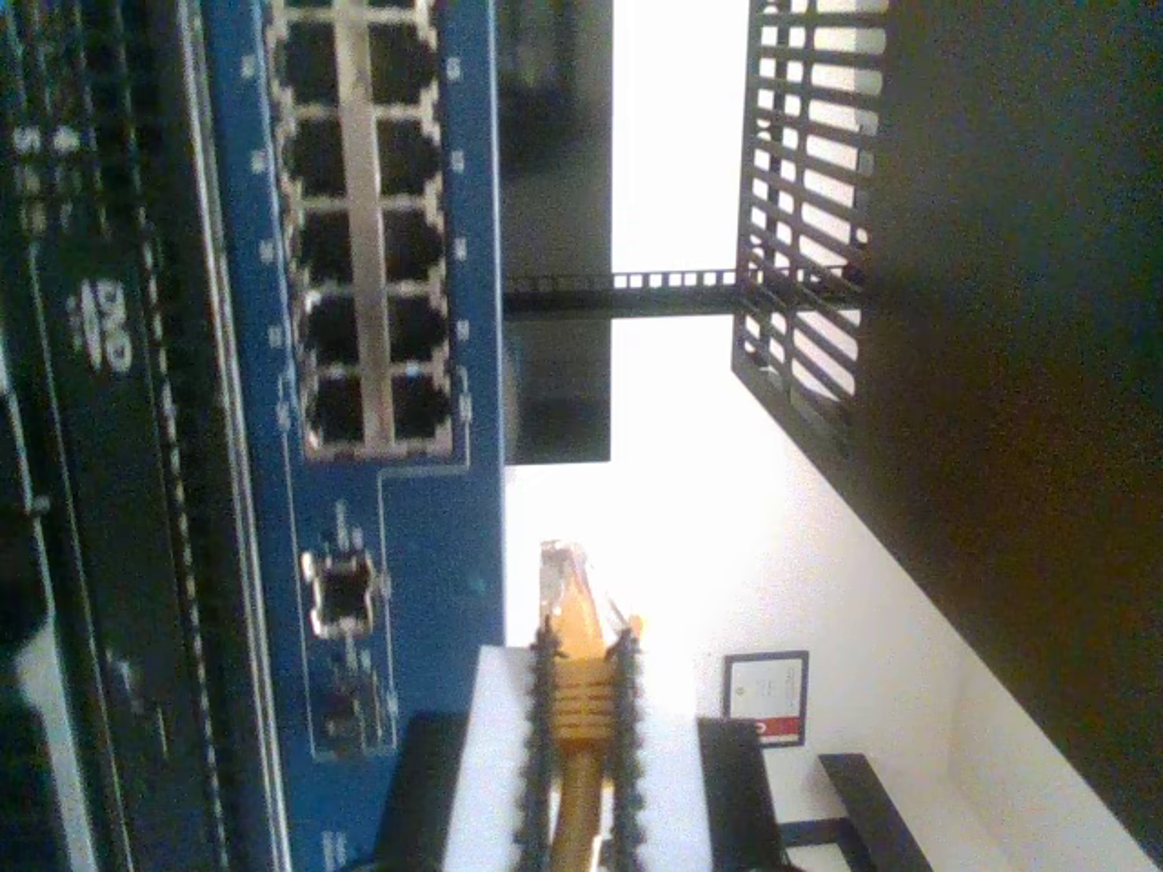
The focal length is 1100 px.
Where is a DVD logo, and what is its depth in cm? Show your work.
Position in the image: (102, 298)
Edges: (99, 280), (111, 368)
Apparent span = √((111 - 99)² + (368 - 280)²) = 89 px
True span ≈ 1.4 cm
Distance from the camera = focal length × true span / apparent span = 1100 × 1.4 / 89 = 17.3 cm
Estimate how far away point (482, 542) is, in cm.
20.6
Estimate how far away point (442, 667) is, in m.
0.213
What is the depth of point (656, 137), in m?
2.640
